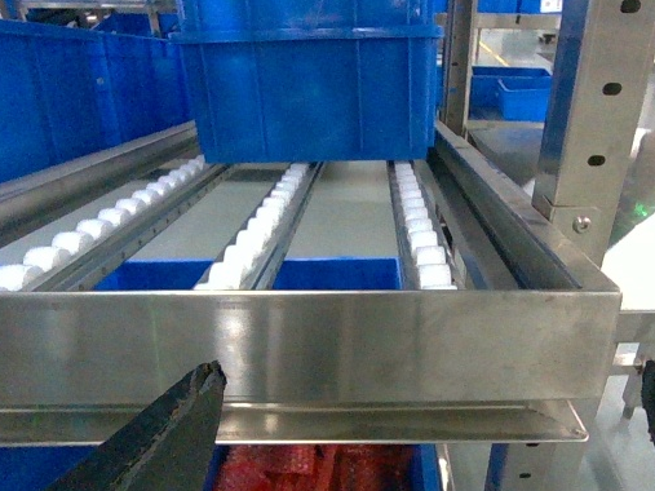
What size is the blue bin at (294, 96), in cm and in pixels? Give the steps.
Actual size ≈ 31.9 cm
Edge pixels: (192, 99), (433, 92)
Size in pixels = √((433 - 192)² + (99 - 92)²) = 241 px
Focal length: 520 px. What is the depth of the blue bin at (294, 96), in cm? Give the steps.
Depth = focal length · actual size / size in pixels = 520 · 31.9 / 241 = 68.8 cm
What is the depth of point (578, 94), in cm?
33.3
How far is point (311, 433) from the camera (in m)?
0.297
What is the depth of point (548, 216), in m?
0.383
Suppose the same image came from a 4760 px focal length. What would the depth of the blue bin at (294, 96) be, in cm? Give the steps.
Depth = focal length · actual size / size in pixels = 4760 · 31.9 / 241 = 630.1 cm
